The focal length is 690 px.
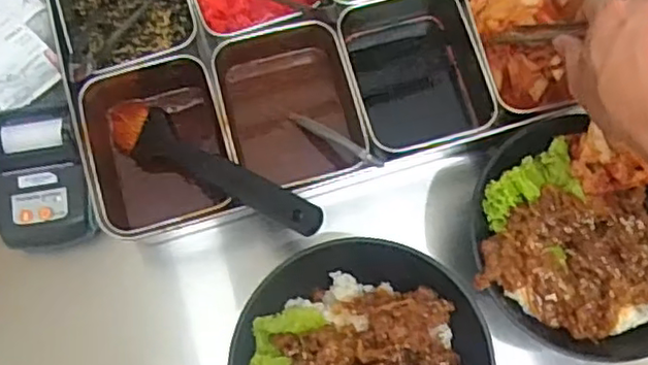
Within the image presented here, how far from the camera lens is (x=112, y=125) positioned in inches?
22.11

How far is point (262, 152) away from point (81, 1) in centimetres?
20.0

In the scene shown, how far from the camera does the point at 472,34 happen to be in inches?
21.71

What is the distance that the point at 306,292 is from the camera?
0.515 m

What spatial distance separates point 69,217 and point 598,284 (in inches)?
15.91

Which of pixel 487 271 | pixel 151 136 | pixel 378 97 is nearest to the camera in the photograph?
pixel 487 271

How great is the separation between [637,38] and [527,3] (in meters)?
0.183

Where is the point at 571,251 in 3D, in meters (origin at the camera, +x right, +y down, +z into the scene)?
(0.185, 0.051, 0.512)

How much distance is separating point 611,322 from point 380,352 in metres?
0.166

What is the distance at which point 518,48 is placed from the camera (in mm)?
585

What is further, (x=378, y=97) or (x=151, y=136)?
(x=378, y=97)

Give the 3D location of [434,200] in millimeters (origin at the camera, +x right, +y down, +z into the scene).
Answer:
(104, 17, 641)

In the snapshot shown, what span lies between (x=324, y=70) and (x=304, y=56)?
2.1 cm

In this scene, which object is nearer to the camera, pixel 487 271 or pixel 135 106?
pixel 487 271

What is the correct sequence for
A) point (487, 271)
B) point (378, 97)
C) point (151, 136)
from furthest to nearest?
point (378, 97)
point (151, 136)
point (487, 271)

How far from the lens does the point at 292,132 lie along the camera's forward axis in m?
0.580

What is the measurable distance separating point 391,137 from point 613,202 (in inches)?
10.75

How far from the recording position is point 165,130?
54.2 cm

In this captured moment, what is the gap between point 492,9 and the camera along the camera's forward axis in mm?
584

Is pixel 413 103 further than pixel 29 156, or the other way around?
pixel 413 103

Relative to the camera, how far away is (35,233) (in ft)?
1.751

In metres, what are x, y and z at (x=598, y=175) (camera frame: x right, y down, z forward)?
(0.210, -0.005, 0.524)

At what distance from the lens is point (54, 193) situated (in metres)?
0.531
